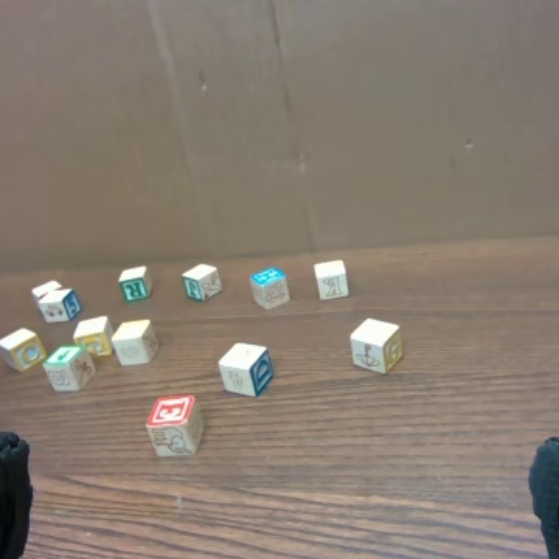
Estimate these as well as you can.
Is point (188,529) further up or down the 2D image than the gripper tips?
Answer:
down
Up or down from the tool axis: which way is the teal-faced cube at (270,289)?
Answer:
down
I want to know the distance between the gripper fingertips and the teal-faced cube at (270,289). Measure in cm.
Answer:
43.4cm
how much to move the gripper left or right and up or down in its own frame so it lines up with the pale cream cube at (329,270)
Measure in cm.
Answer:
right: 3.6cm and down: 13.7cm
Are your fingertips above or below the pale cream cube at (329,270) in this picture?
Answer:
below
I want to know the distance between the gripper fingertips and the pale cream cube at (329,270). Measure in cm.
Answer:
42.7cm
